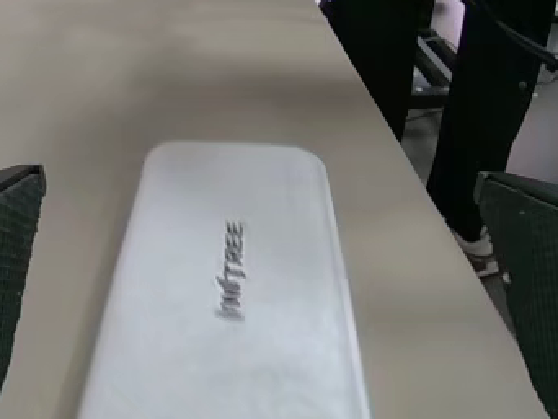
how far away is the point at <108, 328> from the camera in this shot
Report lengths in cm.

Looks like 23.3 cm.

camera to the point at <132, 191> distance pls
Report lengths in cm.

It's 32.1 cm away.

Find the distance between the point at <188, 411> and the camera. Report lengths in cm.

It's about 21.0 cm away.

